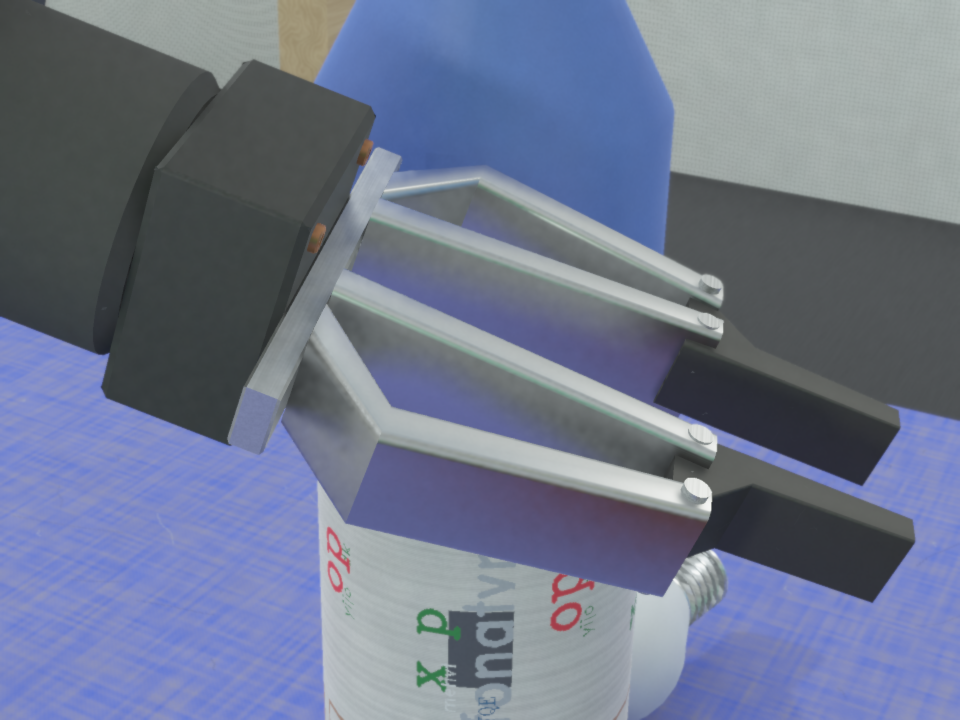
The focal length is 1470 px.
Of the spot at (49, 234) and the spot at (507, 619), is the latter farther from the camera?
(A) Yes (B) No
(A) Yes
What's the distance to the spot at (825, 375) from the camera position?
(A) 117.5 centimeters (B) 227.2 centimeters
(B) 227.2 centimeters
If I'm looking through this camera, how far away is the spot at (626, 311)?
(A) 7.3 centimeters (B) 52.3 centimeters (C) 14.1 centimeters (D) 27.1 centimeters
(D) 27.1 centimeters
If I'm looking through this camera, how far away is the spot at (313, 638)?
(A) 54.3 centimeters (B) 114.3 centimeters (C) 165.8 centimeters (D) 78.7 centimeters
(A) 54.3 centimeters
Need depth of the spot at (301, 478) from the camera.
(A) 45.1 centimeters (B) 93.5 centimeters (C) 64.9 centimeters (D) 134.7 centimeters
(C) 64.9 centimeters
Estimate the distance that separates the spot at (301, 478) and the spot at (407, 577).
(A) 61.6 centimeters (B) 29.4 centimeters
(B) 29.4 centimeters
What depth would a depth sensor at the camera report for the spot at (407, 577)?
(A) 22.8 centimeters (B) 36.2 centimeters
(B) 36.2 centimeters
